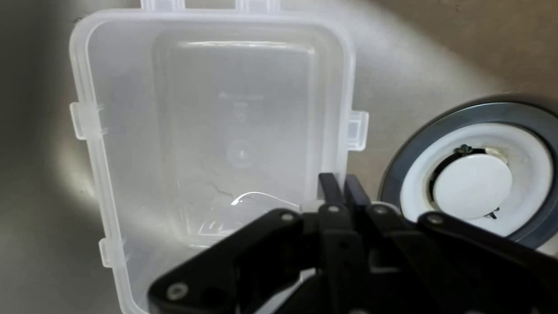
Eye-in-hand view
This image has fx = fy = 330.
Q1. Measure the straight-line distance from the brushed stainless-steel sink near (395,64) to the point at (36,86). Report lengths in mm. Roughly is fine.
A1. approx. 301 millimeters

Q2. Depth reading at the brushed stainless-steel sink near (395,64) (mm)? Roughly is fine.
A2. approx. 261 millimeters

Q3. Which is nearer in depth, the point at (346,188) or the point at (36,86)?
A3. the point at (346,188)

